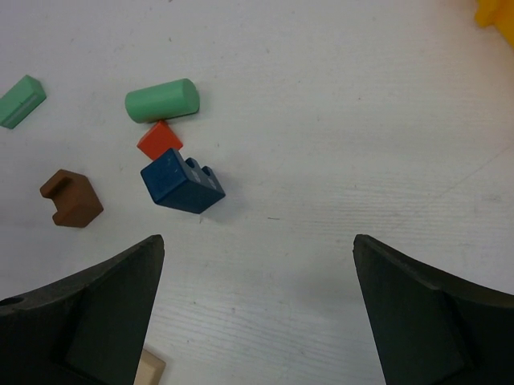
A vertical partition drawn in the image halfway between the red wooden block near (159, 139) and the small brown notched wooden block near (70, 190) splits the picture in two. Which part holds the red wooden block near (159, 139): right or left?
right
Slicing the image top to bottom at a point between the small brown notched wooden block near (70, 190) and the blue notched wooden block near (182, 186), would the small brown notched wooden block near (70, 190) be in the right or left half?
left
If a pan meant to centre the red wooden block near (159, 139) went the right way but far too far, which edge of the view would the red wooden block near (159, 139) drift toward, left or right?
right
